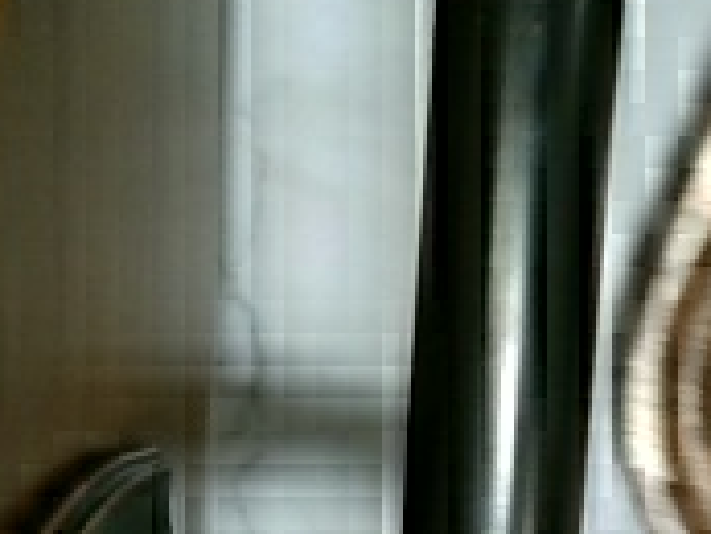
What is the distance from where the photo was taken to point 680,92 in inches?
8.33

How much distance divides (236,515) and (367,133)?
0.07 metres

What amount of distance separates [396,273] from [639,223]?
44 millimetres

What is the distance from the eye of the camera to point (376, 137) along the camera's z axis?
222 mm

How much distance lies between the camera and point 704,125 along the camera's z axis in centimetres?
20.4

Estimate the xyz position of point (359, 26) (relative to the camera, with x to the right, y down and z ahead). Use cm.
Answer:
(0.1, -4.2, 22.0)

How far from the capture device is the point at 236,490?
0.23 meters

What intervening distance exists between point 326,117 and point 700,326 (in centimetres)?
7.4

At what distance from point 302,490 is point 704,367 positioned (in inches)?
3.02

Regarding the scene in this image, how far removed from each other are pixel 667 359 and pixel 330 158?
68 millimetres

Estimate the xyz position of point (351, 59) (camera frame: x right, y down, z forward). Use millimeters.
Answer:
(-1, -36, 221)

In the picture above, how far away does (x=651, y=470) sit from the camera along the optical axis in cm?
20.7

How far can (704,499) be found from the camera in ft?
0.68

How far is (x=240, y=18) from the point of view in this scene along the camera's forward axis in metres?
0.22

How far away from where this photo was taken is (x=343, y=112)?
0.22 meters

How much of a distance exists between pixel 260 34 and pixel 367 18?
19mm

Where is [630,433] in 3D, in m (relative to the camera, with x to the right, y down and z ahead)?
(0.045, 0.028, 0.207)

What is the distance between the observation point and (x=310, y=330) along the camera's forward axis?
0.23 meters
